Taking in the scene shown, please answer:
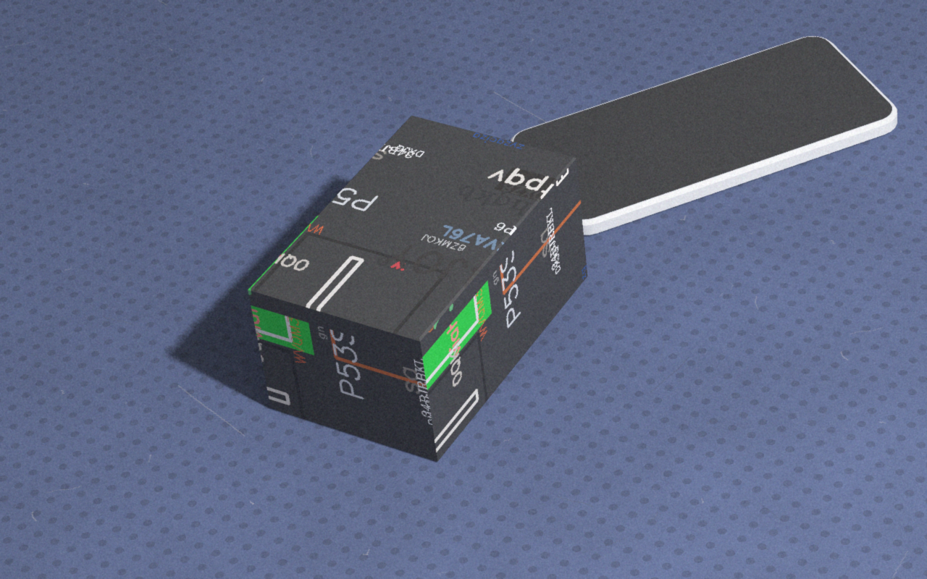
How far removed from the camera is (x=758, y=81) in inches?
47.29

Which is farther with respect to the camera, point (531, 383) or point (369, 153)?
point (369, 153)

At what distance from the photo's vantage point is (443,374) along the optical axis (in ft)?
3.38

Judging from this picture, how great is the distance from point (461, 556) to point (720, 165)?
0.24 meters

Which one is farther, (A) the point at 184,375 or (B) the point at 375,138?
(B) the point at 375,138

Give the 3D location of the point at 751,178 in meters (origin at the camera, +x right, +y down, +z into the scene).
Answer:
(0.120, -0.046, 1.158)

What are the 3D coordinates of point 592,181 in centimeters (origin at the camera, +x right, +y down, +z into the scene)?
(5.4, -4.5, 115.8)

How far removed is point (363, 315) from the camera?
1.02 metres

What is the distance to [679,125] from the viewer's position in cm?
118.2

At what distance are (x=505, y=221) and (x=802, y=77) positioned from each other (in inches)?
8.04

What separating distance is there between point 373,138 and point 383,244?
0.546ft

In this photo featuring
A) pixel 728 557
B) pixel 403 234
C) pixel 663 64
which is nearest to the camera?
pixel 728 557

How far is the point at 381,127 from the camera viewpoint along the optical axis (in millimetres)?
1218

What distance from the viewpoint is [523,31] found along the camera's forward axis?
4.148 feet

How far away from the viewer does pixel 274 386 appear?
1.07 meters

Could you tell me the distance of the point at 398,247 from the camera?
1.05m

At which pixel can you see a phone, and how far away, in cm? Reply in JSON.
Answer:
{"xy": [715, 130], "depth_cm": 117.7}

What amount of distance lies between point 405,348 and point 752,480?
0.446ft
